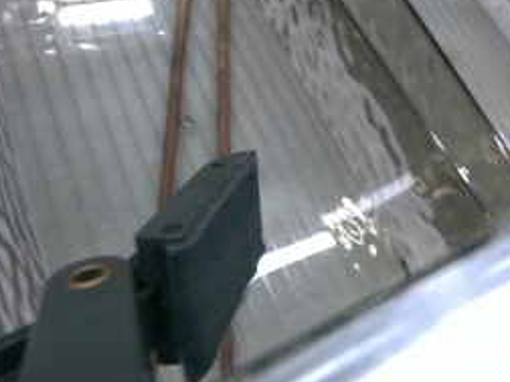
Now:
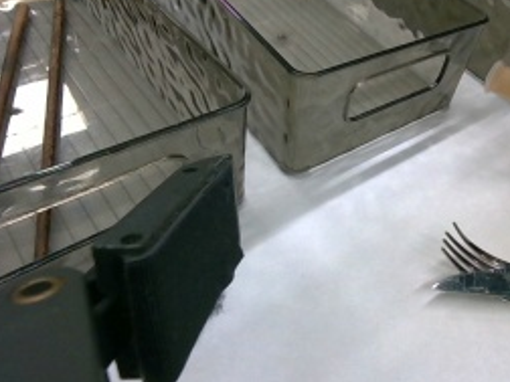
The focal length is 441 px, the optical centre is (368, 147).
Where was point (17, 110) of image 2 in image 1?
[187, 121]
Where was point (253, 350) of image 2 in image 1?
out of view
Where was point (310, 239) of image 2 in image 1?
[476, 343]
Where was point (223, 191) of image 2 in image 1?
on the gripper
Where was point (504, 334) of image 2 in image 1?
out of view
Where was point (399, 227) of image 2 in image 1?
out of view
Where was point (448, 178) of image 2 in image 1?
out of view
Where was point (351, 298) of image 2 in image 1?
out of view
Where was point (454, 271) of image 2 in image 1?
out of view
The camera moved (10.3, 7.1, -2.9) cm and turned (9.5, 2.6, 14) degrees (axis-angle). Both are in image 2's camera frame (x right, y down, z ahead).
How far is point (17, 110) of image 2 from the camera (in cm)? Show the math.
Match in image 1: (187, 121)
Lens distortion: small
With the camera's turn undone = (187, 121) rotated by (-9.5, -2.6, -14) degrees = (169, 243)
Parallax in x = 169 - 17 = 152 px
Pixels from centre = 169 - 368 = -199 px
Depth = (focal length × move right - pixels from centre × move ahead) / parallax = (441 × 10.3 - (-199) × (-2.9)) / 152 = (4542.3 - 577.1) / 152 = 3965.2 / 152 = 26.1 cm
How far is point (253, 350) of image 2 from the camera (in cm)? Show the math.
Match in image 1: out of view, so can't triangulate
Depth by eye ≈ 19.1 cm
